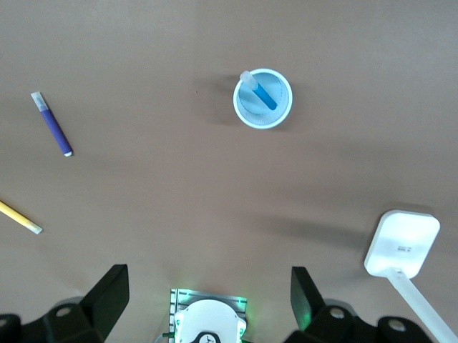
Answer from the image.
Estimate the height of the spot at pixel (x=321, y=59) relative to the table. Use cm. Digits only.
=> 0.0
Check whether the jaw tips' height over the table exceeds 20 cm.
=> yes
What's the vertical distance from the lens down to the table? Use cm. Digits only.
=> 53.2
